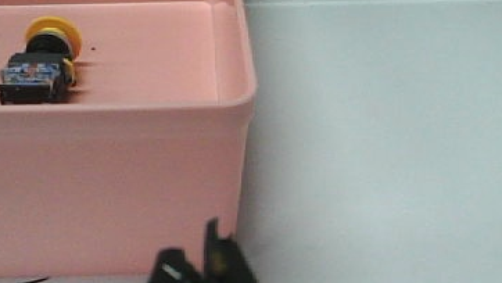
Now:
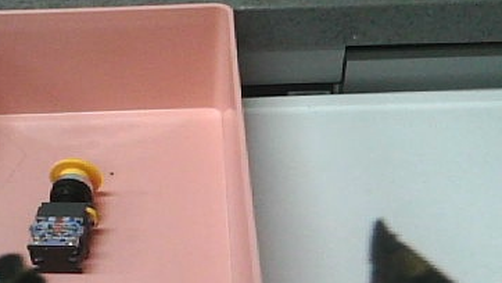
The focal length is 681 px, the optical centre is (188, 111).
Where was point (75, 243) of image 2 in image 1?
[49, 85]
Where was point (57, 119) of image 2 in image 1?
[37, 9]
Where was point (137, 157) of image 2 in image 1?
[122, 38]
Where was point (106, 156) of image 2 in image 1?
[88, 36]
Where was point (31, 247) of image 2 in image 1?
[1, 87]
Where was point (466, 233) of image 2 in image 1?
[475, 96]
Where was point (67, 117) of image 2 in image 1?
[48, 8]
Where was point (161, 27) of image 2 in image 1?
out of view
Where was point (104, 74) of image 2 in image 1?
out of view
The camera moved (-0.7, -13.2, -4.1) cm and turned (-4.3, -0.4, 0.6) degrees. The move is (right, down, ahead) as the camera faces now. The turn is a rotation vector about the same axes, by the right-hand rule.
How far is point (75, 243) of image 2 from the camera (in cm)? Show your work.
Match in image 1: (49, 85)
Lens distortion: small
Without the rotation = (49, 85) rotated by (4.3, 0.4, -0.6) degrees = (53, 35)
Parallax in y = 35 - 243 = -208 px
Pixels from centre = 35 - 111 = -76 px
Depth = (focal length · move down - pixels from centre · move ahead) / parallax = (681 · (-13.2) - (-76) · (-4.1)) / (-208) = (-8989.2 - 311.6) / (-208) = -9300.8 / (-208) = 44.7 cm
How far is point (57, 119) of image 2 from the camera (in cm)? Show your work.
Match in image 1: (37, 9)
Lens distortion: small
Without the rotation = (37, 9) rotated by (4.3, 0.4, -0.6) degrees = (39, -42)
Parallax in y = -42 - 119 = -161 px
Pixels from centre = -42 - 111 = -153 px
Depth = (focal length · move down - pixels from centre · move ahead) / parallax = (681 · (-13.2) - (-153) · (-4.1)) / (-161) = (-8989.2 - 627.3) / (-161) = -9616.5 / (-161) = 59.7 cm
